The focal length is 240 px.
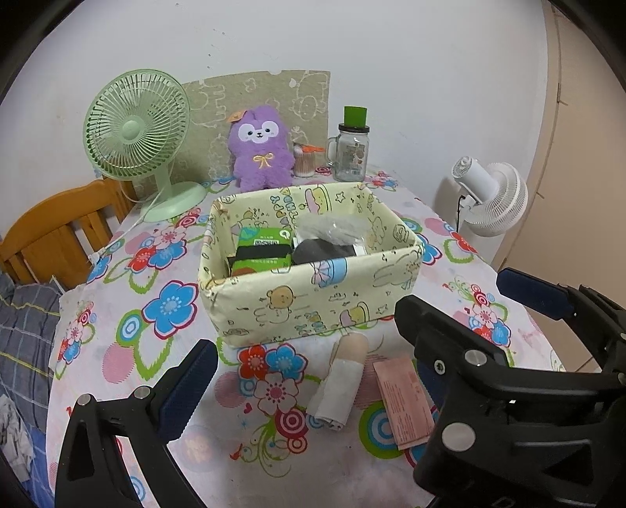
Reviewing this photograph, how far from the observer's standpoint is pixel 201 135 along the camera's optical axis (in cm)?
48.9

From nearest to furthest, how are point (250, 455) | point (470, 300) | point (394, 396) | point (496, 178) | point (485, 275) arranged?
1. point (250, 455)
2. point (394, 396)
3. point (470, 300)
4. point (485, 275)
5. point (496, 178)

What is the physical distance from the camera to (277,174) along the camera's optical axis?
489mm

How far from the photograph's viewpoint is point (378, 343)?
0.241m

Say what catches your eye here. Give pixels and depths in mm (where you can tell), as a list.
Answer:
- counter [129,344]: 220 mm
- glass mug jar [350,156]
- green desk fan [136,124]: 256 mm
- white fan [489,195]: 601 mm
- fabric box [313,297]: 193 mm
- wooden chair [59,234]

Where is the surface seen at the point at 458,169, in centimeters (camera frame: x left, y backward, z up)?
(-45.7, -61.7, 33.2)

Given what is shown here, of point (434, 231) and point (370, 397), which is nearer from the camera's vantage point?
point (370, 397)

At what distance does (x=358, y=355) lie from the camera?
0.217 metres

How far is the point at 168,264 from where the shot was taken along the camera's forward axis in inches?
12.88

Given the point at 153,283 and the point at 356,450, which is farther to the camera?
the point at 153,283

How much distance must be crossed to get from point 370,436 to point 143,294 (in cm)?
33.2

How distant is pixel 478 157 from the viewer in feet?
2.373

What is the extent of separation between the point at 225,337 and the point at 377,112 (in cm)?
67.7

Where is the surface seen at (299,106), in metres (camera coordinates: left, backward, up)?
(0.041, -0.510, 0.427)

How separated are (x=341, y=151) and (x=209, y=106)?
1.158 ft

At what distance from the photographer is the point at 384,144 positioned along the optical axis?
63.3 centimetres

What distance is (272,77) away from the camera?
0.438 m

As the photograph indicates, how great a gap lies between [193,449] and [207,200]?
0.482 meters
